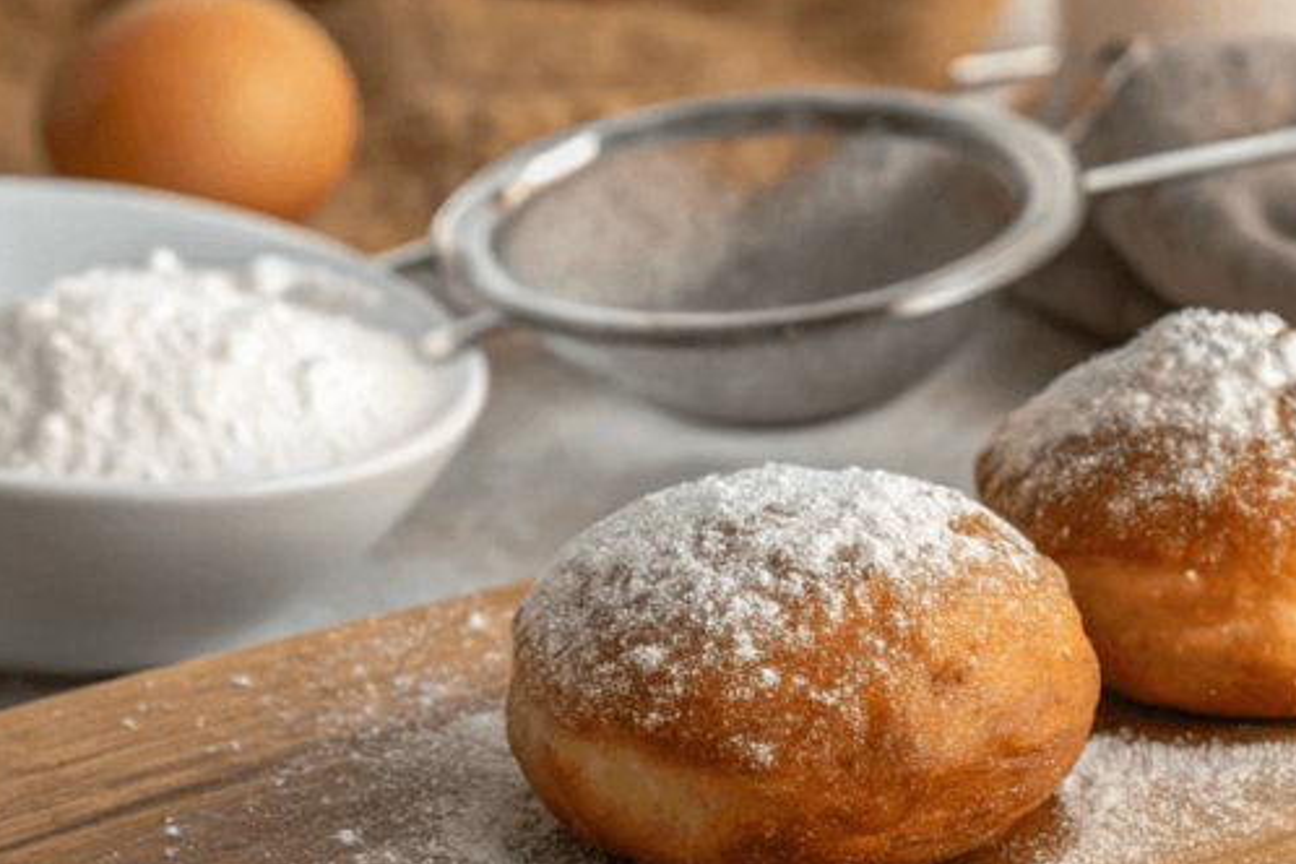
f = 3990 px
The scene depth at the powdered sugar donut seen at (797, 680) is 49.3 centimetres.
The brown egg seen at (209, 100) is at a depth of 72.7 centimetres.
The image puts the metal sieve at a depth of 70.9 centimetres.
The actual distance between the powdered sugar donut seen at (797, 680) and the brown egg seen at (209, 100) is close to 27.6 centimetres.
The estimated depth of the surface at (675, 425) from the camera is 70.0 centimetres.
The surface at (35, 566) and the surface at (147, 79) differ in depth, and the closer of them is the surface at (35, 566).
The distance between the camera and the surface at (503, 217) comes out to 68.4 centimetres.
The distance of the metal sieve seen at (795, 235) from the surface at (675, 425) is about 4.1 centimetres.
